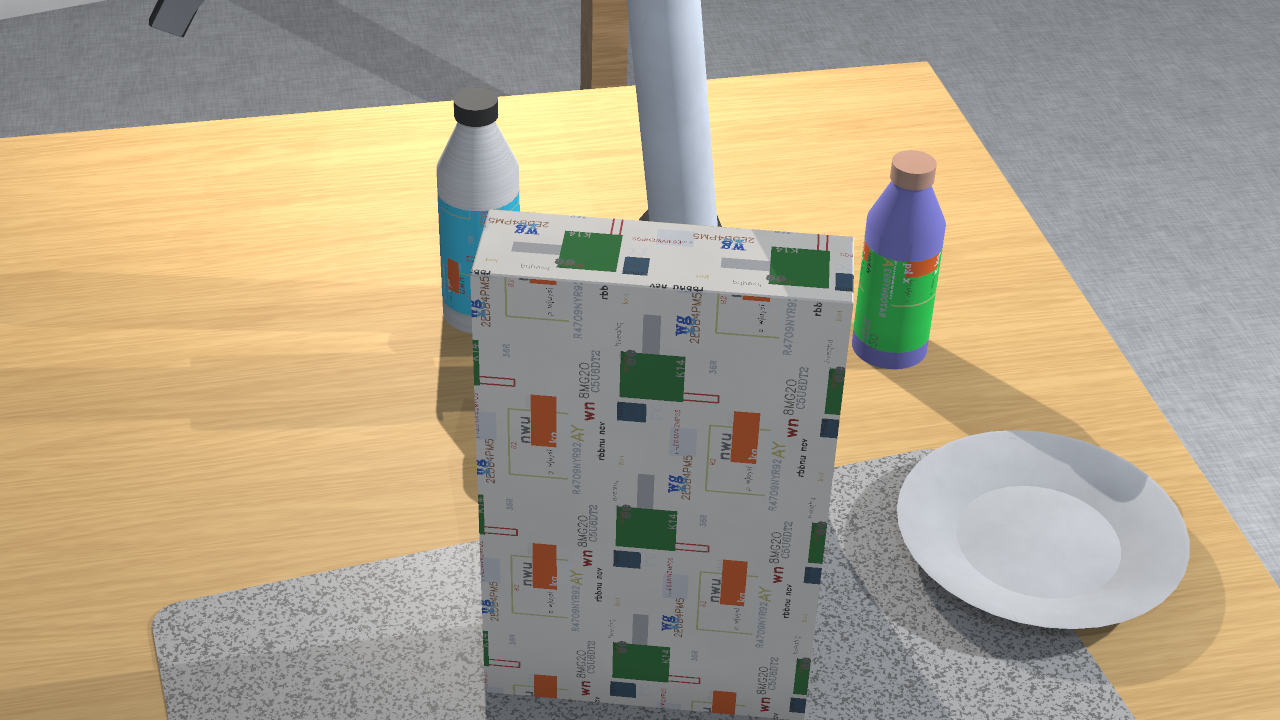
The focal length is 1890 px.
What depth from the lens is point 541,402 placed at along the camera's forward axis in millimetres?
959

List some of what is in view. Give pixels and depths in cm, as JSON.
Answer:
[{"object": "plate", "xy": [1043, 529], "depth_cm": 121.3}]

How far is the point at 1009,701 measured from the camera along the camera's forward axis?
1.102 meters

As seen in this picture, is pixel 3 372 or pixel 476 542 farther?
pixel 3 372

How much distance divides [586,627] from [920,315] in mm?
395

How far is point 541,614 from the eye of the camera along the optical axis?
1.052m

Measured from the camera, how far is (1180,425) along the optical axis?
2379 millimetres

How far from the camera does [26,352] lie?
1338 millimetres

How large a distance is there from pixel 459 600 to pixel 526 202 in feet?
1.458

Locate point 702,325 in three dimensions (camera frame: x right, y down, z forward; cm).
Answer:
(3.0, -1.7, 91.9)

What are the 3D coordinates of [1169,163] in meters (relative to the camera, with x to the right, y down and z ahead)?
(0.802, -0.298, 2.871)

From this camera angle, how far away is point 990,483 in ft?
4.080

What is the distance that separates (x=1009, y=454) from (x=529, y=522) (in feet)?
1.285

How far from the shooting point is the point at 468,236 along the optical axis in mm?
1317

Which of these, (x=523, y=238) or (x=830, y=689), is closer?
(x=523, y=238)

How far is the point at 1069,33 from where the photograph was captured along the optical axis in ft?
10.465

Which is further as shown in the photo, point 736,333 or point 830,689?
point 830,689

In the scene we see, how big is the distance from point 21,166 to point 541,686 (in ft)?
2.335
